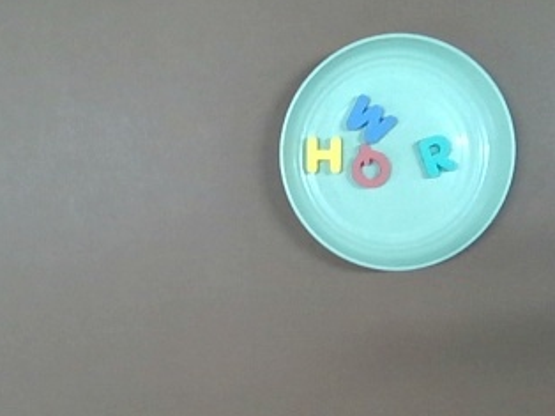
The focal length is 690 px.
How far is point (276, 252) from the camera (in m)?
0.622
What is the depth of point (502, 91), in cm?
60.2
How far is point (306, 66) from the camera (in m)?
0.605
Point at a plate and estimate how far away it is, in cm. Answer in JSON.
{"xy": [400, 135], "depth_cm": 60.2}
